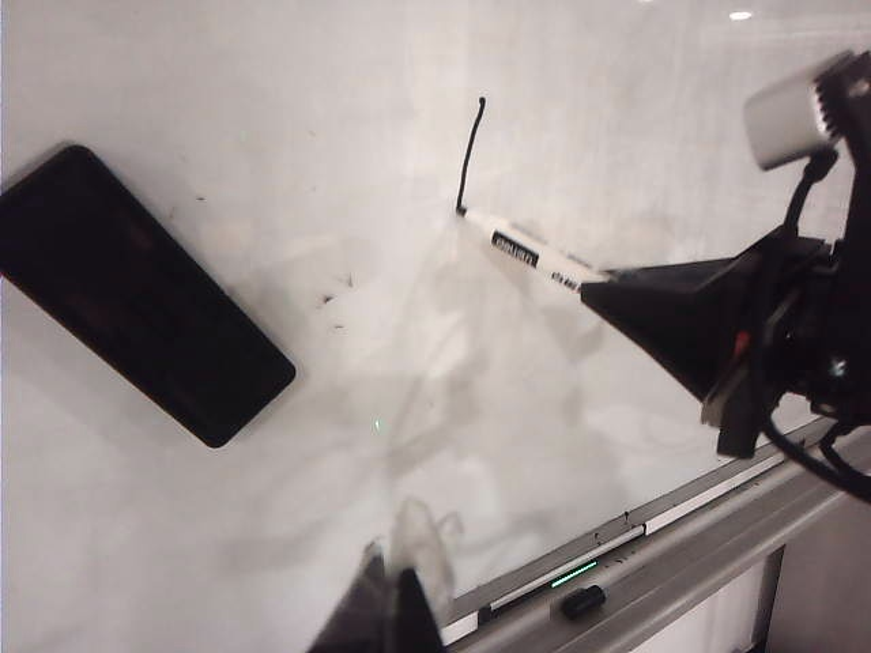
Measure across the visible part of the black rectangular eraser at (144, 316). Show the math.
Actual size ≈ 12.3 cm
Opposite edges: (16, 180), (246, 423)
Size in pixels = sqrt((246 - 16)^2 + (423 - 180)^2) = 335 px
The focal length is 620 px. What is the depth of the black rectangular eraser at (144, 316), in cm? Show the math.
Depth = focal length * actual size / size in pixels = 620 * 12.3 / 335 = 22.8 cm
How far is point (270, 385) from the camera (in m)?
0.269
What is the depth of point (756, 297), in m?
0.222
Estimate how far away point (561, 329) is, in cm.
40.5
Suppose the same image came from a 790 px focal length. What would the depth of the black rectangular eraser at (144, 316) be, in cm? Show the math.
Depth = focal length * actual size / size in pixels = 790 * 12.3 / 335 = 29.0 cm
